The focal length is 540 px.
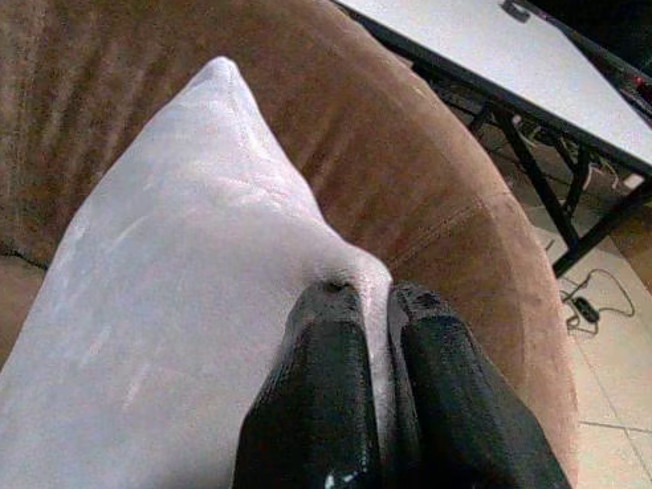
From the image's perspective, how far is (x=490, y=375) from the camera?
68 mm

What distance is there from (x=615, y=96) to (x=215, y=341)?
130.5 cm

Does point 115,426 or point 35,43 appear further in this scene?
point 35,43

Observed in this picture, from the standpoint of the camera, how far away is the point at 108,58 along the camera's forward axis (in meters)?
0.531

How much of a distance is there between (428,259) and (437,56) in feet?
1.154

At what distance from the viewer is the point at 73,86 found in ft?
1.745

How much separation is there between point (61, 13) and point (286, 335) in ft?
1.826

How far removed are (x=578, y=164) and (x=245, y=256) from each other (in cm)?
112.3

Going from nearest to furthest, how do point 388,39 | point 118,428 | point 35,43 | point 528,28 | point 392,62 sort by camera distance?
point 118,428 < point 35,43 < point 392,62 < point 388,39 < point 528,28

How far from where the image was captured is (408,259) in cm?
54.0

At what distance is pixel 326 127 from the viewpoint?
56.2cm

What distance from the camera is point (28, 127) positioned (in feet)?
1.767

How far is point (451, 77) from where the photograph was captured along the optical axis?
76.3 cm

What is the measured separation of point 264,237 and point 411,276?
1.401 feet

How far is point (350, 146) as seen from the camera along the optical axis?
0.560m

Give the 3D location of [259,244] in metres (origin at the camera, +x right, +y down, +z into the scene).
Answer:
(-0.015, 0.000, 0.119)

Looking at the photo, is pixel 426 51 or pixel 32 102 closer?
pixel 32 102

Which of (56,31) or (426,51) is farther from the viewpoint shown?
(426,51)

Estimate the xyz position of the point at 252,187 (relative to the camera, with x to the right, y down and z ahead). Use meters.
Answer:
(-0.021, -0.016, 0.151)

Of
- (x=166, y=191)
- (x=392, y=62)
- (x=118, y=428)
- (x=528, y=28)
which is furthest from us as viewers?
(x=528, y=28)

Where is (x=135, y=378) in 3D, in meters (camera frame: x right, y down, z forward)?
(-0.043, 0.030, 0.119)

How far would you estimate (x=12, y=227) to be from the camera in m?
0.595

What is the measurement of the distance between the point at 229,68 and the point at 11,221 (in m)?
0.467
